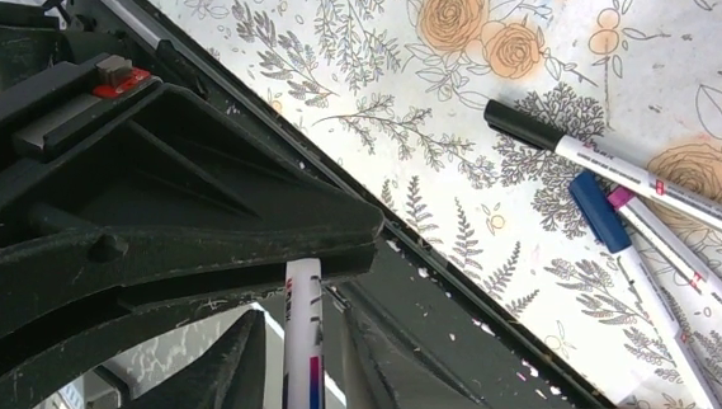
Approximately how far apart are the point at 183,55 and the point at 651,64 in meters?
0.33

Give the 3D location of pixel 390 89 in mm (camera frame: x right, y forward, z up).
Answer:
(16, 341, 68)

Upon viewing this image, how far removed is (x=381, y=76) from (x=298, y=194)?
0.19m

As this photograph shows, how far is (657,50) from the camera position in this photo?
265mm

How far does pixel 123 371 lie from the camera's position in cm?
56.6

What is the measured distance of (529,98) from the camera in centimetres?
29.8

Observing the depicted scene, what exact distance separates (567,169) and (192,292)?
21.3cm

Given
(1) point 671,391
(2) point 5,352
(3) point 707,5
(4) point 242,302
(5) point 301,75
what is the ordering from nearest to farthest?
(2) point 5,352
(4) point 242,302
(3) point 707,5
(1) point 671,391
(5) point 301,75

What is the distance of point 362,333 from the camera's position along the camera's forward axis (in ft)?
0.39

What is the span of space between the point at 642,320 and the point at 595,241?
4.5cm

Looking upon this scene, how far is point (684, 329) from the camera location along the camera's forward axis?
27.4cm

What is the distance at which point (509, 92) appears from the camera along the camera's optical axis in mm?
303

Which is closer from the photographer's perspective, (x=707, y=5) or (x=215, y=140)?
(x=215, y=140)

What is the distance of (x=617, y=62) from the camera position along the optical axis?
10.80 inches

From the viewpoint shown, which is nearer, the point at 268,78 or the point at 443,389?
the point at 443,389

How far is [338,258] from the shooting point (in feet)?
0.54

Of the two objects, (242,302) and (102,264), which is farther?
(242,302)

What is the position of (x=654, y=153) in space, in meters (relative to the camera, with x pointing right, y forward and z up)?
(0.135, 0.271, 0.023)

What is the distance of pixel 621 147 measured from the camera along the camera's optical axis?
27.8cm

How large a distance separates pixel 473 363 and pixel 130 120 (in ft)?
0.85

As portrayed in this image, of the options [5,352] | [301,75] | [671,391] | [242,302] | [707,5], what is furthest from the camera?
[301,75]

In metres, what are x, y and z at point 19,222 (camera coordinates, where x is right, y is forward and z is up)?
(-0.081, 0.122, -0.004)

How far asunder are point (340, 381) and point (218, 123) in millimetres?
266
